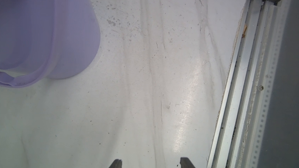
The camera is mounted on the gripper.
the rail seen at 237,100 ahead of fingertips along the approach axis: 16.6 cm.
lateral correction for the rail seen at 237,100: Right.
